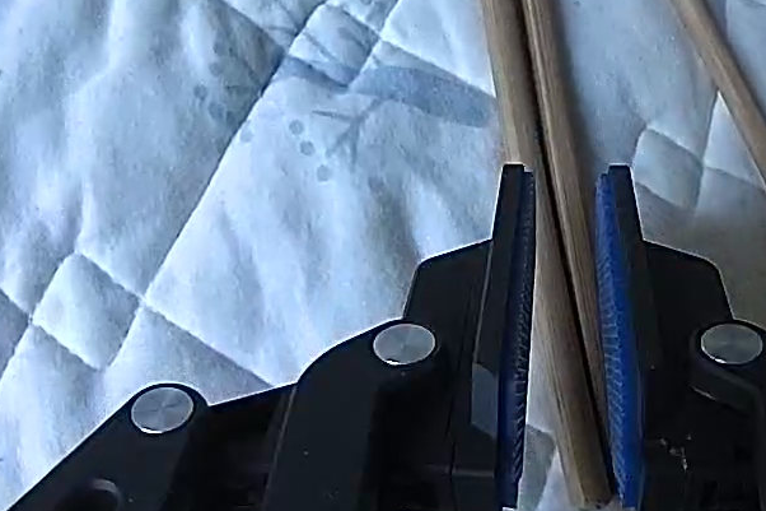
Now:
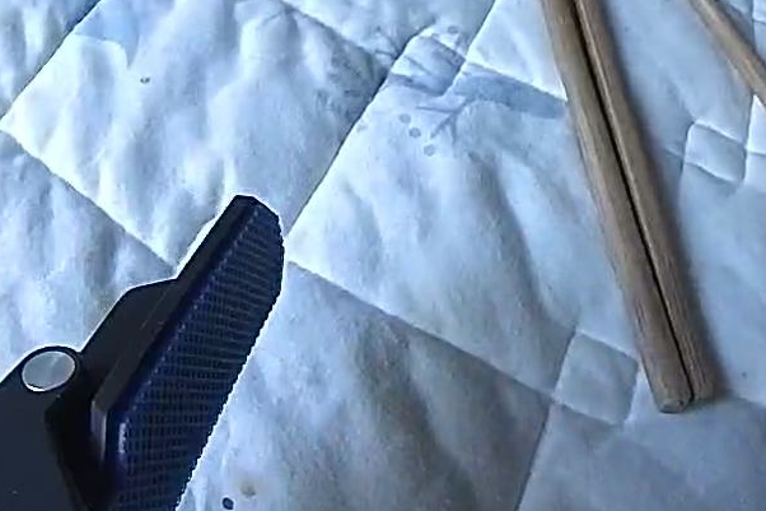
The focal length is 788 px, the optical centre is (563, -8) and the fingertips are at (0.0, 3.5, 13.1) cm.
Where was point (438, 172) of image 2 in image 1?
[331, 206]
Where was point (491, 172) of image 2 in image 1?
[396, 204]
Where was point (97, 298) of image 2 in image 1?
out of view
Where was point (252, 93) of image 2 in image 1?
[118, 91]
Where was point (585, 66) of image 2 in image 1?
[521, 52]
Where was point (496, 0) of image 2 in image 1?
out of view
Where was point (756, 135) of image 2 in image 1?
[716, 146]
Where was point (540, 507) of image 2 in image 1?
out of view
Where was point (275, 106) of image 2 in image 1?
[144, 109]
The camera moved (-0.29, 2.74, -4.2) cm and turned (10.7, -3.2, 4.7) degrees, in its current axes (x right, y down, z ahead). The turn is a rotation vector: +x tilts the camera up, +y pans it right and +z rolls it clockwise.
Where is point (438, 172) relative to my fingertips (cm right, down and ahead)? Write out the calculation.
In image 1: (331, 206)
Lens distortion: large, but it mostly cancels out here
Without the rotation = (331, 206) rotated by (-10.7, 3.2, -4.7) degrees = (388, 388)
Shift in y = 388 - 172 = 216 px
Pixels from centre = 388 - (-8) = 396 px
Depth = (focal length * move down - pixels from centre * move ahead) / shift = (788 * 2.74 - 396 * (-4.2)) / 216 = (2159.12 - (-1663.2)) / 216 = 3822.32 / 216 = 17.7 cm
Right of the camera = (x - centre x) * depth / focal length = (438 - 563) * 17.7 / 788 = -2.8 cm
Down from the camera = (y - centre y) * depth / focal length = (172 - (-8)) * 17.7 / 788 = 4.0 cm
Offset = (right, down, depth) - fingertips = (-2.8, 4.0, 17.7) - (0.0, 3.5, 13.1) = (-2.8, 0.5, 4.6) cm
Between the fingers? no
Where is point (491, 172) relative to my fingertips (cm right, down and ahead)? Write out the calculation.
In image 1: (396, 204)
Lens distortion: small
Without the rotation = (396, 204) rotated by (-10.7, 3.2, -4.7) degrees = (456, 381)
Shift in y = 381 - 172 = 209 px
Pixels from centre = 381 - (-8) = 389 px
Depth = (focal length * move down - pixels from centre * move ahead) / shift = (788 * 2.74 - 389 * (-4.2)) / 209 = (2159.12 - (-1633.8)) / 209 = 3792.92 / 209 = 18.1 cm
Right of the camera = (x - centre x) * depth / focal length = (491 - 563) * 18.1 / 788 = -1.7 cm
Down from the camera = (y - centre y) * depth / focal length = (172 - (-8)) * 18.1 / 788 = 4.1 cm
Offset = (right, down, depth) - fingertips = (-1.7, 4.1, 18.1) - (0.0, 3.5, 13.1) = (-1.7, 0.6, 5.0) cm
Between the fingers? no
